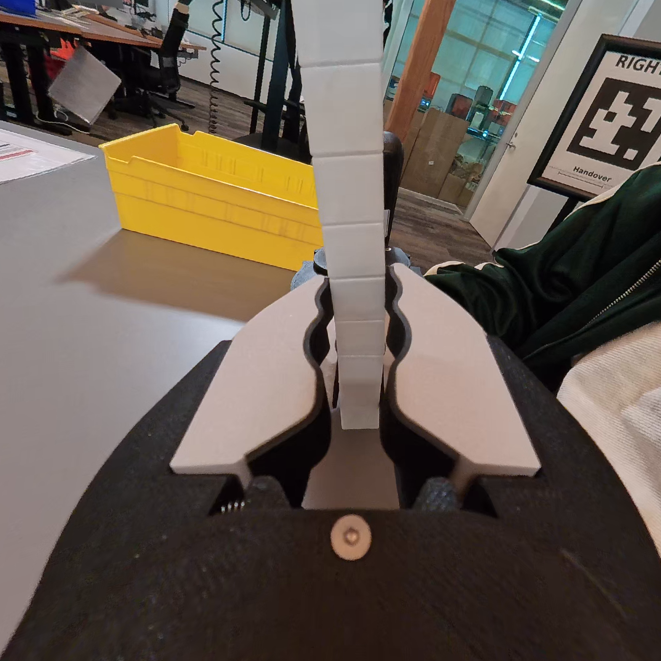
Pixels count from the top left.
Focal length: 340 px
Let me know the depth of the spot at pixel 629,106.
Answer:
around 63.5 centimetres
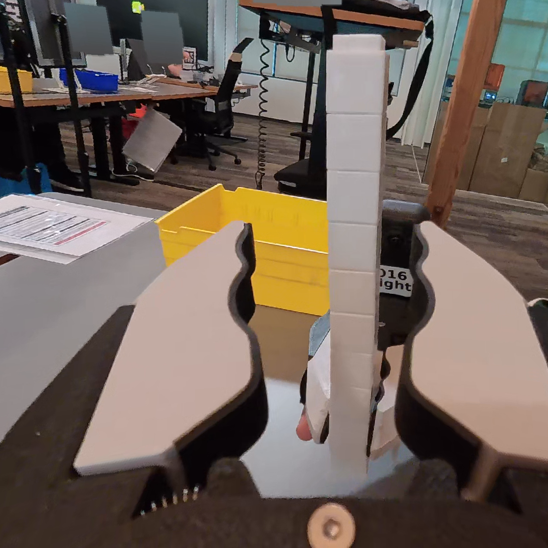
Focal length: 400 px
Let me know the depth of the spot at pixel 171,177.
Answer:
around 364.2 centimetres
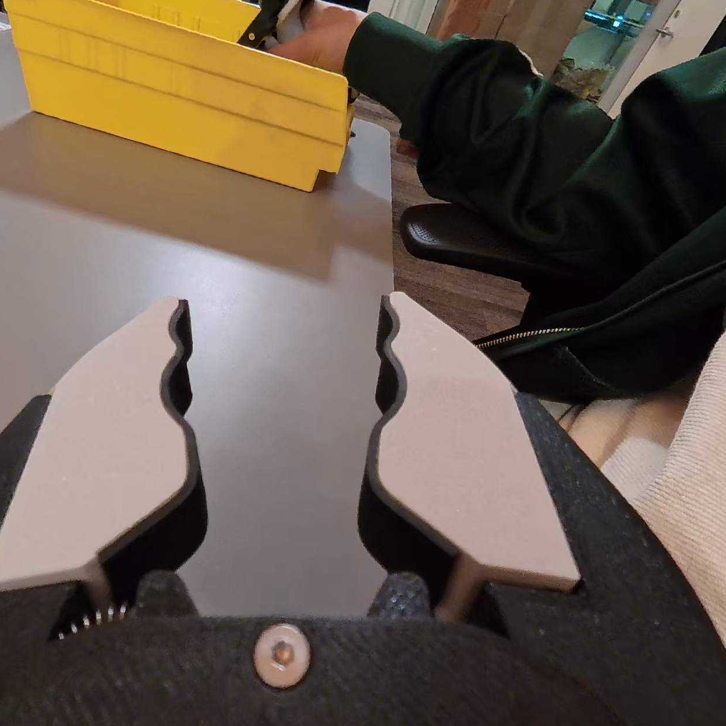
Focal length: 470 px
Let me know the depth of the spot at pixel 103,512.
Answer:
around 6.6 centimetres
